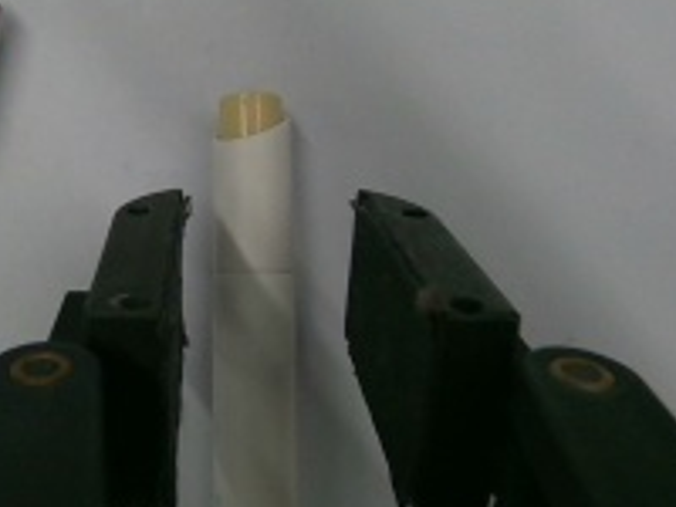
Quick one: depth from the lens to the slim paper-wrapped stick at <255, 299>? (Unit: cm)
approx. 9.3 centimeters
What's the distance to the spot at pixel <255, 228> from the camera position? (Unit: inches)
approx. 3.7 inches
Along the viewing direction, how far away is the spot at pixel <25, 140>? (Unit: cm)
approx. 11.5 centimeters
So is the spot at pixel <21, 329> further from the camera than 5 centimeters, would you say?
yes
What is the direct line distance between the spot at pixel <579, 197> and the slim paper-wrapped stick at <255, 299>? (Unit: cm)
approx. 7.1 centimeters
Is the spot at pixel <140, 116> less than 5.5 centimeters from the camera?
no
